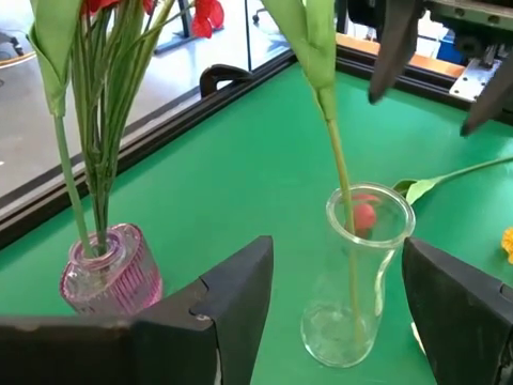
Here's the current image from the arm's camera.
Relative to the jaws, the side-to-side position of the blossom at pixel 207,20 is 68 millimetres left.
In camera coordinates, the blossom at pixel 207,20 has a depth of 214 millimetres.
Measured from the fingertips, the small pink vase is 193 millimetres away.
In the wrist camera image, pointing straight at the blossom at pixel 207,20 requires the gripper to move up.
